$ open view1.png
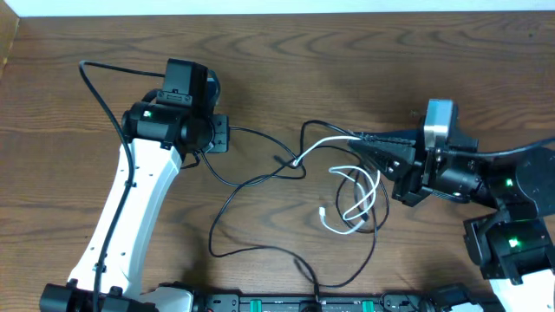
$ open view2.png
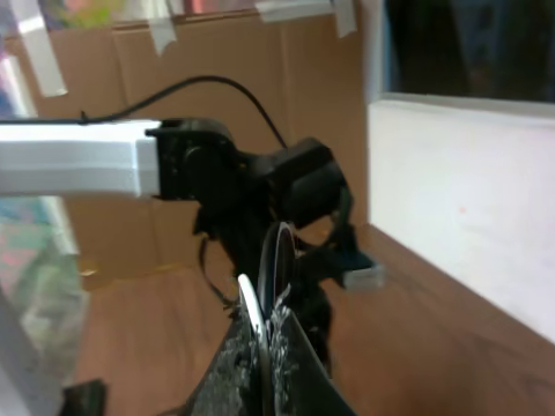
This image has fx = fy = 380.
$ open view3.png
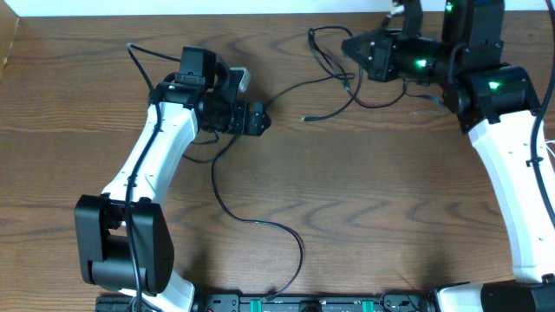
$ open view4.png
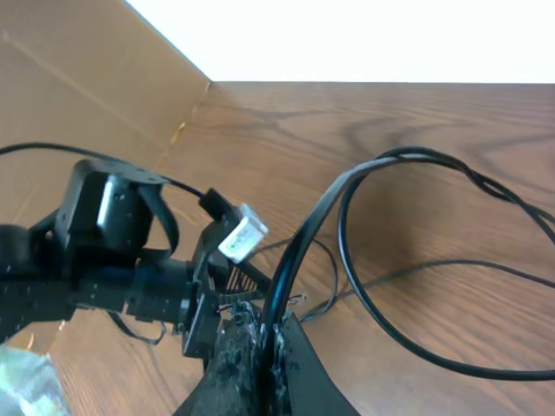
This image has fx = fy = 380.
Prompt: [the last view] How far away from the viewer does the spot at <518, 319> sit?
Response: 371 mm

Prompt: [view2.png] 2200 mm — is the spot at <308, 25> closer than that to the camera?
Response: yep

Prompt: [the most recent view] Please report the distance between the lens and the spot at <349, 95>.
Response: 653 mm

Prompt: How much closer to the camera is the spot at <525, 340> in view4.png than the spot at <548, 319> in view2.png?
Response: 291 mm

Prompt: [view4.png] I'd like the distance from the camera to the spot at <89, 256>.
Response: 297 mm

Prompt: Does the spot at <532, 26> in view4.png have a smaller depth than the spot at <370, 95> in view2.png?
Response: yep

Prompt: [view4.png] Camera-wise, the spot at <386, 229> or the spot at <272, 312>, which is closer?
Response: the spot at <272, 312>

